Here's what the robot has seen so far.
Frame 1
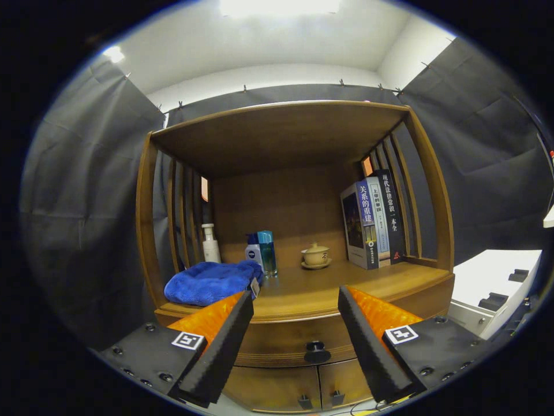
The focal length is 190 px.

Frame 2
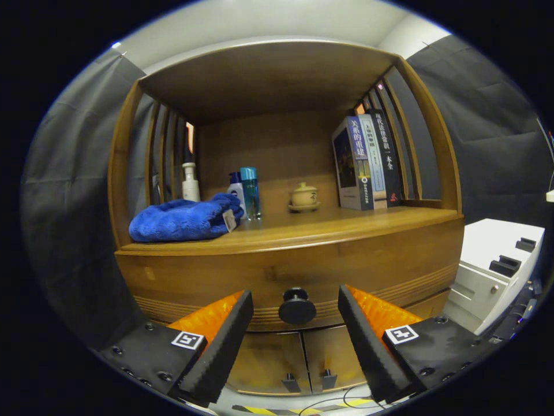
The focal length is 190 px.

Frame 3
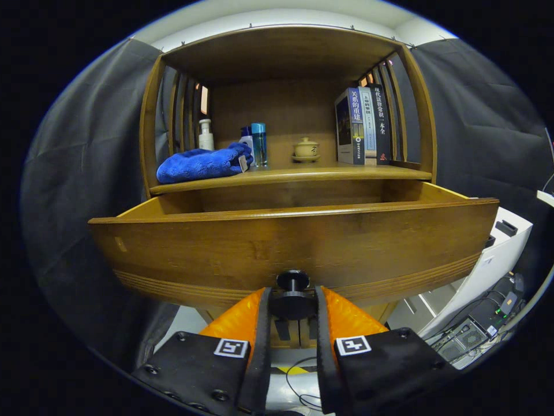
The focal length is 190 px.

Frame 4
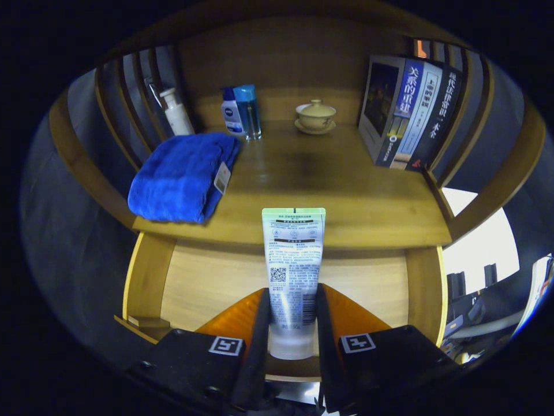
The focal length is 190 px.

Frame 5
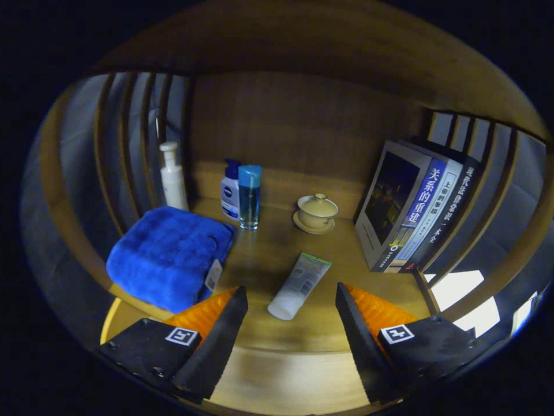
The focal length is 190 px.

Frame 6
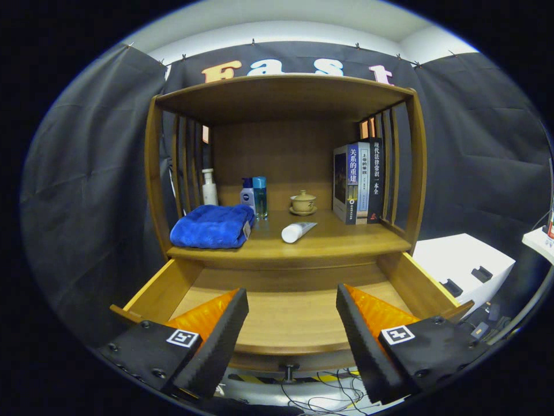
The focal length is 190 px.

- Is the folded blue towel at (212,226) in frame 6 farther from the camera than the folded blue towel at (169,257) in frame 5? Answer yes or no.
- Yes.
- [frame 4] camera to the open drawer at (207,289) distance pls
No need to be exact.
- 32 centimeters.
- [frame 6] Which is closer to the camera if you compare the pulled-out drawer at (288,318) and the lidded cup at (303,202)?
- The pulled-out drawer.
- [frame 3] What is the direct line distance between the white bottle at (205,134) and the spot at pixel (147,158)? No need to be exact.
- 24 centimeters.
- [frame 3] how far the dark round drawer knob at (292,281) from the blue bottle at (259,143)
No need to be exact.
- 47 centimeters.
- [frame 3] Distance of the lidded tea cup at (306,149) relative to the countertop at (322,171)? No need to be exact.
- 26 centimeters.
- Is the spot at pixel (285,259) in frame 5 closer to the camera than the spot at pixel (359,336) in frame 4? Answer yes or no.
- No.
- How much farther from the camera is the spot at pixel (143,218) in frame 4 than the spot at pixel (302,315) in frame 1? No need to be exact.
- 5 centimeters.
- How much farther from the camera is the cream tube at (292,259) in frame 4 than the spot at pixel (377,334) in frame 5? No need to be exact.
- 5 centimeters.
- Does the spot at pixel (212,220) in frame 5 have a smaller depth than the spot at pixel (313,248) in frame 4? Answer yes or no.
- No.
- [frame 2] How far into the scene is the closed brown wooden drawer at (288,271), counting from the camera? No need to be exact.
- 21 centimeters.
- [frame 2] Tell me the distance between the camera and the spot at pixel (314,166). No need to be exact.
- 56 centimeters.
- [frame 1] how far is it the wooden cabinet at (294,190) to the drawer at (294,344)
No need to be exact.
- 51 centimeters.
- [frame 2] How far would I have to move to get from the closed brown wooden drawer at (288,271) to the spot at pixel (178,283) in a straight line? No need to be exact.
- 16 centimeters.
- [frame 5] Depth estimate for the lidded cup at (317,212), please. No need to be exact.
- 35 centimeters.
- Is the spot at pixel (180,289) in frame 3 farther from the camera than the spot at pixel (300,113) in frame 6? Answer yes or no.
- No.
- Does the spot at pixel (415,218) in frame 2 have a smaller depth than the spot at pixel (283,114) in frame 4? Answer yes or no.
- Yes.
